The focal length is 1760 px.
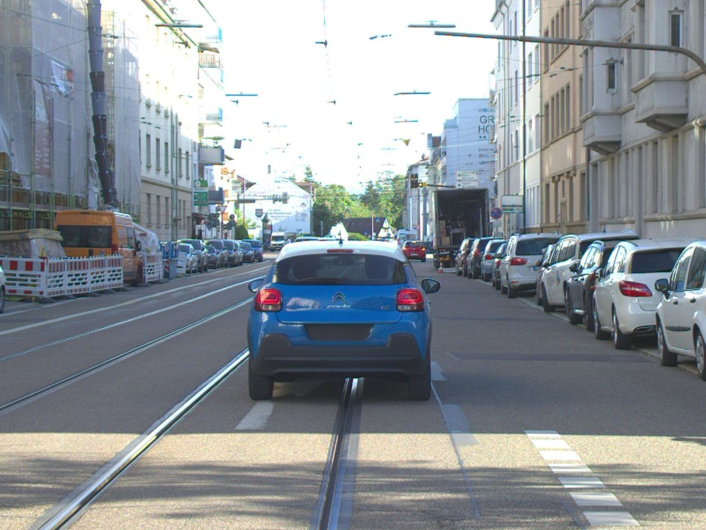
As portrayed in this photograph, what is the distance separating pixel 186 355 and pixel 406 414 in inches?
293

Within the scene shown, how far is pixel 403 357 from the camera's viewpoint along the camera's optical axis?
50.7ft

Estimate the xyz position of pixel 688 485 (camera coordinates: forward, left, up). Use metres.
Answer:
(10.62, -2.03, -1.32)

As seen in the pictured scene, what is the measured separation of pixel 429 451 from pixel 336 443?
99 cm

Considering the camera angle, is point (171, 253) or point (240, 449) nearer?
point (240, 449)

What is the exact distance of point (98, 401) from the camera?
15.9 m

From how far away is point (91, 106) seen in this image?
62338 mm

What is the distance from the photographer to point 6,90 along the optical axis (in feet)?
160

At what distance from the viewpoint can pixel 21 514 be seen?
9661 mm

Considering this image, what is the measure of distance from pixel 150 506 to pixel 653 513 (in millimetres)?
2771

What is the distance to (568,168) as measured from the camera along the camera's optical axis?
245 ft

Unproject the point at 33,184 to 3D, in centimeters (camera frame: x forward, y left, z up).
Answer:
(6101, 1100, 276)

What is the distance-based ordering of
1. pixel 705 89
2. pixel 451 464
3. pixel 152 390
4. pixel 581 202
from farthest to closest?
pixel 581 202
pixel 705 89
pixel 152 390
pixel 451 464

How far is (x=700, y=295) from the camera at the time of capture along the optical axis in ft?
66.3

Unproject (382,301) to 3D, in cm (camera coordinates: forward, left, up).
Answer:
(1549, -26, -32)

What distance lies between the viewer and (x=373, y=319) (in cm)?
1546

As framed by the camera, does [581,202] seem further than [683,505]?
Yes

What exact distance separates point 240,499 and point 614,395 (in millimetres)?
7345

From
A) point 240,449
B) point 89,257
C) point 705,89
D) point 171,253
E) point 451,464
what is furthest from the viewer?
point 171,253

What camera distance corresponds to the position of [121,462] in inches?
466

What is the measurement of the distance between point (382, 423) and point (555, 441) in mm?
1739

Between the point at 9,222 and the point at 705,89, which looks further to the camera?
the point at 9,222

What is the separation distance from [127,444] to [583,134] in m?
57.0
